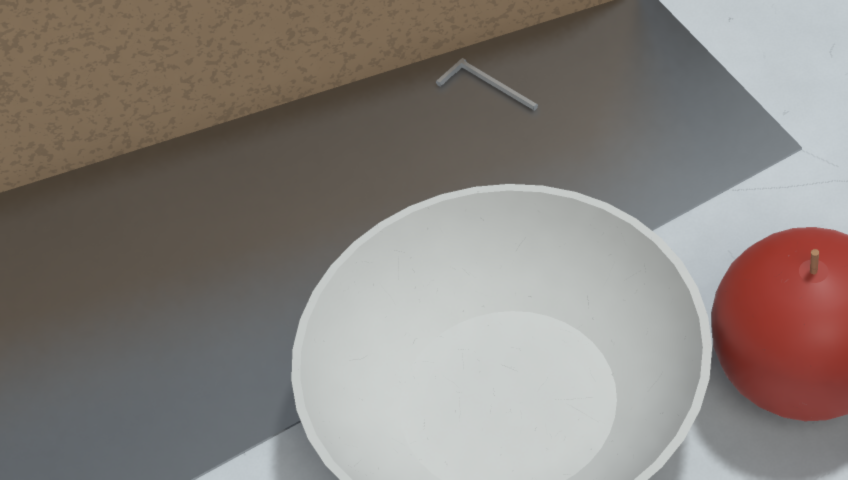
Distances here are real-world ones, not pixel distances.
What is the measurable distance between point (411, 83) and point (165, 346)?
15.1 centimetres

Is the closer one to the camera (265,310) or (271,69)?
(265,310)

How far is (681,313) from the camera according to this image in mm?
612

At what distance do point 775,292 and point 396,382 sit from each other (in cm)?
14.0

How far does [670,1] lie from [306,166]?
0.544 ft

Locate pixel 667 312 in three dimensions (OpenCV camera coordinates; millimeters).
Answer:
(83, 25, 618)

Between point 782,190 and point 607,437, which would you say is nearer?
point 607,437

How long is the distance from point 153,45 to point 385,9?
9.2 cm

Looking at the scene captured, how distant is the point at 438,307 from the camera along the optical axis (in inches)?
25.62

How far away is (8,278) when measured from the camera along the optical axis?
0.695 metres

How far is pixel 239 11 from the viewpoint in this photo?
2.256 feet

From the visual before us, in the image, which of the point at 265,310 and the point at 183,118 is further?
the point at 183,118

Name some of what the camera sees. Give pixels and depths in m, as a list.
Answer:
- hex key (486, 78): 0.724 m

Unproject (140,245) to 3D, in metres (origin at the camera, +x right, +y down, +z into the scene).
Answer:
(-0.109, 0.002, 0.697)

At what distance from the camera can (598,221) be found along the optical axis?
2.086 ft

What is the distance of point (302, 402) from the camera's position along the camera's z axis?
1.967ft

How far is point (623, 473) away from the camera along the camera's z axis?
1.935 feet

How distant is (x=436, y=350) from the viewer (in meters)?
0.646
